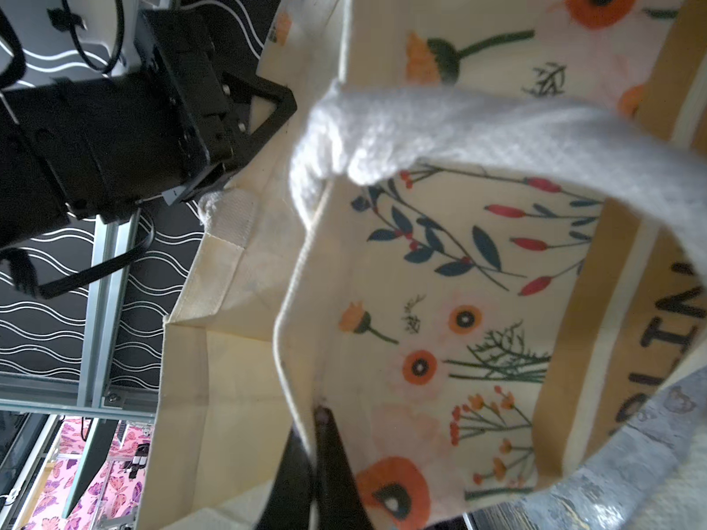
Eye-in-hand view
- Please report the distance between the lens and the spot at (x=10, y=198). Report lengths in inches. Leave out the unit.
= 3.8
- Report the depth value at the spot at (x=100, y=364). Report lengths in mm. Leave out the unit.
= 357
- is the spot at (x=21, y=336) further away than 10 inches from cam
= Yes
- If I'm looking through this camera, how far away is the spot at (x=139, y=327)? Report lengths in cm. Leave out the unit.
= 37.0
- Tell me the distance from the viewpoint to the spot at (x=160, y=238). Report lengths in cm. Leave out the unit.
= 30.3
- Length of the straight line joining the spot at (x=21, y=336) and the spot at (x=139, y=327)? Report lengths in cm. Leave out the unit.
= 14.3
